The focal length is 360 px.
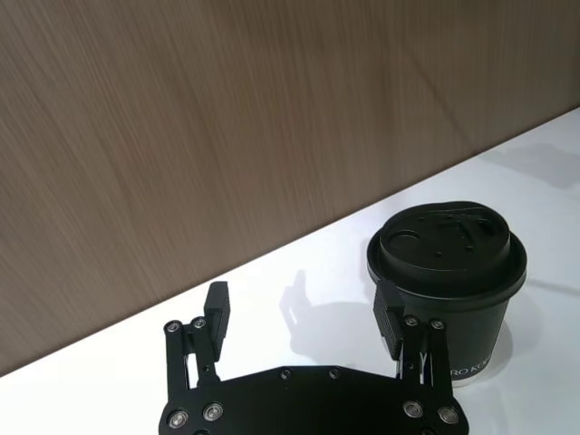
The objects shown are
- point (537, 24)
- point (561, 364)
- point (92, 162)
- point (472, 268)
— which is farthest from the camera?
point (537, 24)

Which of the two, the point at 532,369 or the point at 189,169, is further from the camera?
the point at 189,169

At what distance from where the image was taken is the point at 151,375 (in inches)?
12.56

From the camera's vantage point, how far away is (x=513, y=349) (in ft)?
0.851

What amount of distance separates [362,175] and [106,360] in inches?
13.28

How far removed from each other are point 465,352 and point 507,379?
0.056 m

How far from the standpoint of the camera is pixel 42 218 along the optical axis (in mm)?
302

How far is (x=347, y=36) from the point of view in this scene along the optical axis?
1.109 feet

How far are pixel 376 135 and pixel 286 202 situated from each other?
0.128 meters

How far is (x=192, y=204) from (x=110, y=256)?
9.4cm

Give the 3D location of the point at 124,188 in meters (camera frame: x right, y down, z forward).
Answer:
(-0.148, -0.029, 0.318)

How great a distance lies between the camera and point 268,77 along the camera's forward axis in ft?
1.060

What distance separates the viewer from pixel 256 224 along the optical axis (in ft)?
1.295

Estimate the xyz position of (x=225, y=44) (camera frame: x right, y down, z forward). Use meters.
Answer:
(-0.054, -0.147, 0.296)

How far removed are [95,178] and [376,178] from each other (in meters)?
0.304

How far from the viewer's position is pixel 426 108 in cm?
42.0

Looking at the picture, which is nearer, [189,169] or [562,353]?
[562,353]

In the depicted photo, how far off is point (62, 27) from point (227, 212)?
0.201 m

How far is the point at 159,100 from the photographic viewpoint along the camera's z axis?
295 millimetres

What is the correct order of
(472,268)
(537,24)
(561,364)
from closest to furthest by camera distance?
(472,268) → (561,364) → (537,24)

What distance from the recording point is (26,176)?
11.13 inches

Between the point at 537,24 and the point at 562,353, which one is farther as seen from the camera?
the point at 537,24

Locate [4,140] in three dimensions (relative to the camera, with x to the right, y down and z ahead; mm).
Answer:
(-215, -61, 266)
